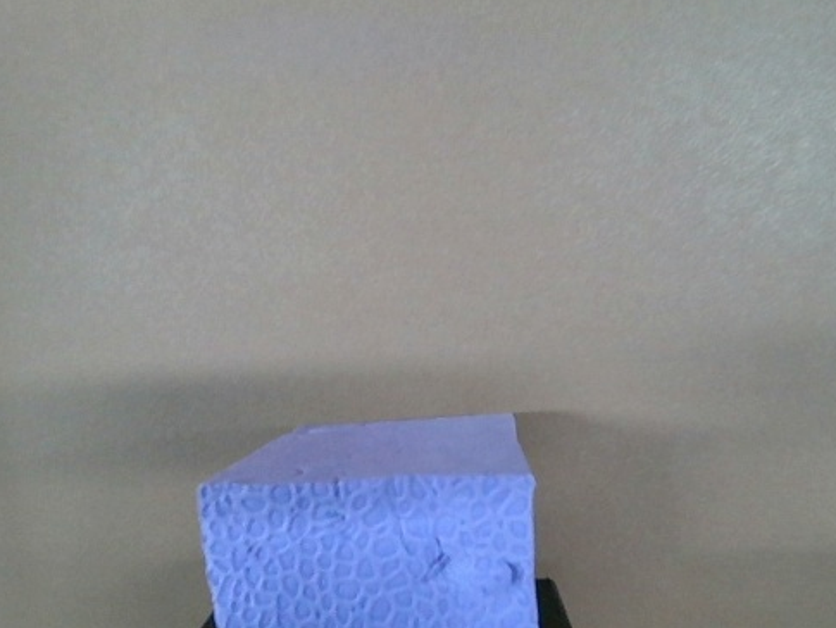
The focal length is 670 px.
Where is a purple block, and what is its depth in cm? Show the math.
Pixel: (371, 547)
Opposite edges: (215, 602), (534, 592)
Size in the image = sqrt((534 - 215)^2 + (602 - 592)^2) = 319 px
Physical size ≈ 5.7 cm
Distance from the camera = focal length * physical size / size in the image = 670 * 5.7 / 319 = 12.0 cm
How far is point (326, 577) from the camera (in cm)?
11.7
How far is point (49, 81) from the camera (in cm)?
19.6
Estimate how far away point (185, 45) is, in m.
0.191
